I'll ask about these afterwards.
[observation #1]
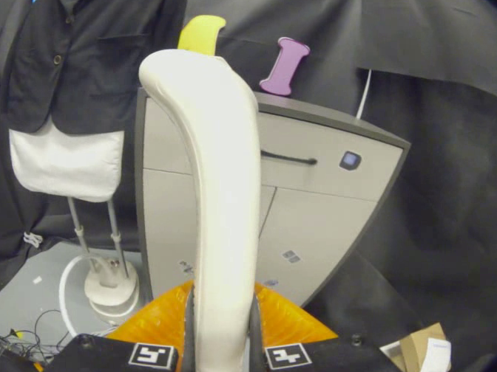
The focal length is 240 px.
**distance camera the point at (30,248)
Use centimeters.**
102.3 cm

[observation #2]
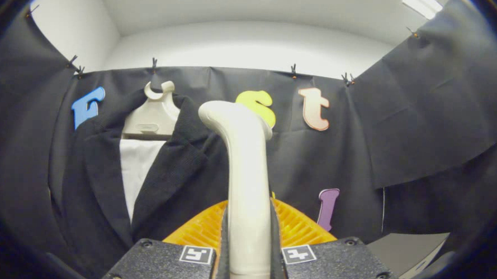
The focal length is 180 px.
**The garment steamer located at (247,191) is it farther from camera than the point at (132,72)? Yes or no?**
no

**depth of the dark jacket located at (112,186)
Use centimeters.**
21.2 cm

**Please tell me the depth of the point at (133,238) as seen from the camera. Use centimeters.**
17.8 cm

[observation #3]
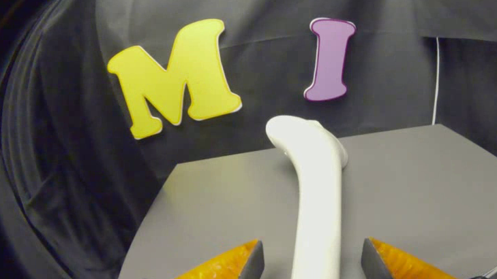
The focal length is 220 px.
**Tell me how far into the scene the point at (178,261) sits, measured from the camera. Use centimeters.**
16.4 cm

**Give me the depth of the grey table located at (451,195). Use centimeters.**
14.6 cm

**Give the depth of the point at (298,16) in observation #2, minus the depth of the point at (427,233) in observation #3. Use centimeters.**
134.2 cm

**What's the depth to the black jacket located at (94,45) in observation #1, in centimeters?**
32.4 cm

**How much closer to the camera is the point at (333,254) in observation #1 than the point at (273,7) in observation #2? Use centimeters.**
74.9 cm

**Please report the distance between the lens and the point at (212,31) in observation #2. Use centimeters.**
150.6 cm

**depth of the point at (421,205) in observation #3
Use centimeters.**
15.2 cm

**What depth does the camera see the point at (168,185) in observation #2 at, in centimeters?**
22.5 cm

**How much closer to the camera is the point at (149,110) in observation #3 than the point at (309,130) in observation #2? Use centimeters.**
27.9 cm

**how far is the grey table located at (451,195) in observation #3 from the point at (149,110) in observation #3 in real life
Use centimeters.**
66.2 cm

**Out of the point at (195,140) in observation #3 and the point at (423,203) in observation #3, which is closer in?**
the point at (423,203) in observation #3

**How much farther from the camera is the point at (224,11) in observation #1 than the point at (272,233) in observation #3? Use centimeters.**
50.1 cm

